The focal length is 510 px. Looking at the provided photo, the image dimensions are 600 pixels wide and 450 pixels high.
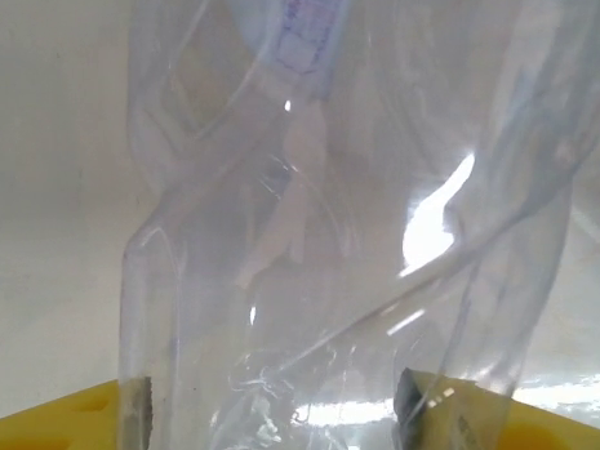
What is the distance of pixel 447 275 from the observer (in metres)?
0.175

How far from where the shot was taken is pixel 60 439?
0.069 meters

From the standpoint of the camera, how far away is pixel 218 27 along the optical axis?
16.3 centimetres

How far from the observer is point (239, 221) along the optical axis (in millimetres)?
174

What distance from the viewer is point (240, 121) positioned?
0.168 metres

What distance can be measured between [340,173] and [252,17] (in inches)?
2.31

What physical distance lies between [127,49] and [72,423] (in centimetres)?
12.9

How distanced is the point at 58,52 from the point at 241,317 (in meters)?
0.110

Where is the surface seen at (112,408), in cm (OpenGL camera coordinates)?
(-2.9, -2.8, -7.7)

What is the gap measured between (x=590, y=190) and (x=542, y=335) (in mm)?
49

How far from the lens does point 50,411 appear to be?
7.4 centimetres

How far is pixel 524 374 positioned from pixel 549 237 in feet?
0.151

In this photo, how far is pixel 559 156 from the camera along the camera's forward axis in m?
0.166

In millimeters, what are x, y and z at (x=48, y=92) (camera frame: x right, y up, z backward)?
(-86, 45, -166)

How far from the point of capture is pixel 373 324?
0.176m

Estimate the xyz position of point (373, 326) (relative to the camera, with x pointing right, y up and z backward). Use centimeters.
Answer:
(2.5, -3.5, -17.6)

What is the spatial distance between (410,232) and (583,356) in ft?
0.225

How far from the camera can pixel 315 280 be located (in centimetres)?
17.6
